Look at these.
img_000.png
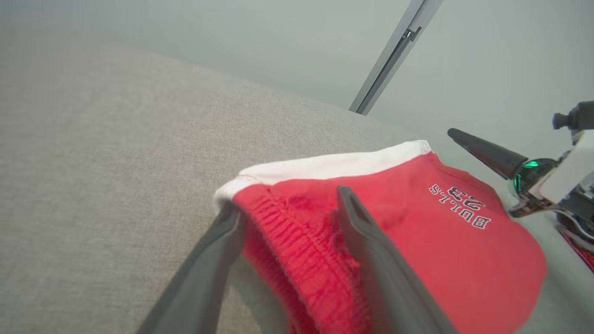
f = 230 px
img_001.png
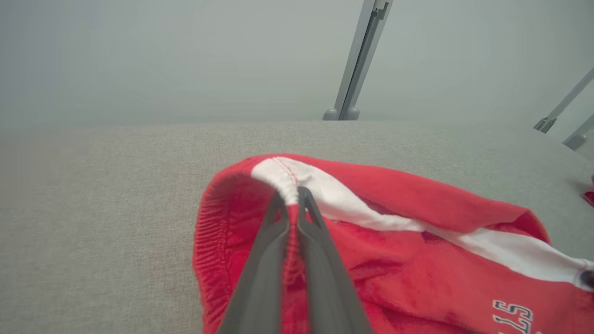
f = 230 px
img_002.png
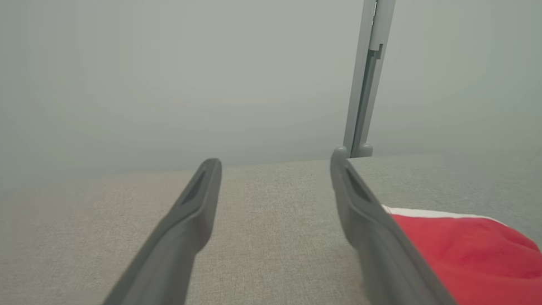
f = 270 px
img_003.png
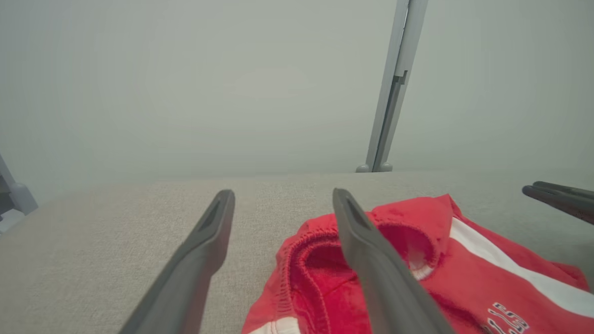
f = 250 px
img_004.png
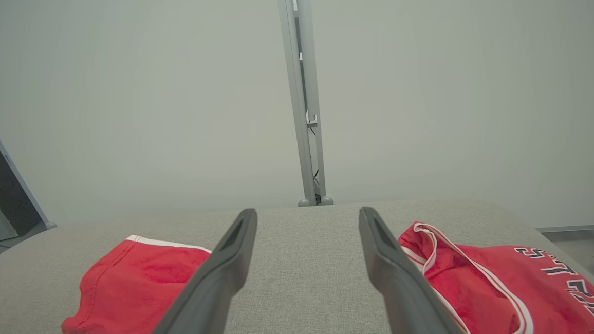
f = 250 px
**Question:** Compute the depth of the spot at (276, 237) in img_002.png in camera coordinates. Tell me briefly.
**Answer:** I'd say 27.6 cm.

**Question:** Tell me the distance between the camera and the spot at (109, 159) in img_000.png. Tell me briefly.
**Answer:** Approximately 14.2 cm.

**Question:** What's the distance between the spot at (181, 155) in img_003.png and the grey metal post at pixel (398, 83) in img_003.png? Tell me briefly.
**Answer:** Somewhere around 61.3 cm.

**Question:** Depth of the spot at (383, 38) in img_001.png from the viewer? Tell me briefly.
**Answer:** 57.0 cm from the camera.

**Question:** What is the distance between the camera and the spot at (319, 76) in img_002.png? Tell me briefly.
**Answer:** It's 64.5 cm away.

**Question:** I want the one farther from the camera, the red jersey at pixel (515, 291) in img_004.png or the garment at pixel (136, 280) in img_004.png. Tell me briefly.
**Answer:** Farther: the garment

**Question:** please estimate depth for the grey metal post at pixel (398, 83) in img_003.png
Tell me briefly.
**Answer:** The depth is 67.2 cm.

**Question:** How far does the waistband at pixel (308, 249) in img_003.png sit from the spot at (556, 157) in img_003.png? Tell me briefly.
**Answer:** 113.5 cm or so.

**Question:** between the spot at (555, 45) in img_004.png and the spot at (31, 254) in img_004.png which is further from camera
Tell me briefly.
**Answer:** The spot at (555, 45) in img_004.png is further.

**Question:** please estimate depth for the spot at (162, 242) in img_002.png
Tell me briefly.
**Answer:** That's 7.0 cm.

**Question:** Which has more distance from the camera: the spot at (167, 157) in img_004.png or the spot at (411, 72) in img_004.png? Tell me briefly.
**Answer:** The spot at (167, 157) in img_004.png lies farther out.

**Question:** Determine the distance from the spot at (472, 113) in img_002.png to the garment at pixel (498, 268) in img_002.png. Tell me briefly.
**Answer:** Straight line: 73.9 cm.

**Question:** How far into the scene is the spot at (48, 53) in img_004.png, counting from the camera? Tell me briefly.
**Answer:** About 73.3 cm.

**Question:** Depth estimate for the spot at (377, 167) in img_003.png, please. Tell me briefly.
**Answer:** That's 79.0 cm.

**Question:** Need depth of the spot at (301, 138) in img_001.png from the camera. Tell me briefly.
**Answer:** Somewhere near 30.6 cm.

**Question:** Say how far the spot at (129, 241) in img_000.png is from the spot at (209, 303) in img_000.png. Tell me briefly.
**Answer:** Approximately 8.3 cm.

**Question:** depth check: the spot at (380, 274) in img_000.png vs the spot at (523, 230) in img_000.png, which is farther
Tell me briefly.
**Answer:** Looks like the spot at (523, 230) in img_000.png.

